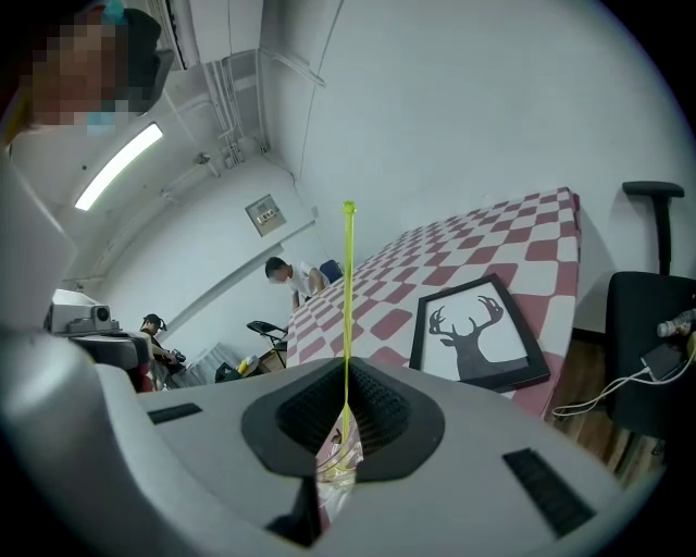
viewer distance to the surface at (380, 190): 44.7 inches
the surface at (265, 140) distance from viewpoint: 81.9 inches
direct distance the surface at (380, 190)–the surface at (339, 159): 19.9 inches
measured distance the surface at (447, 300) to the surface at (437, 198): 30.8 inches
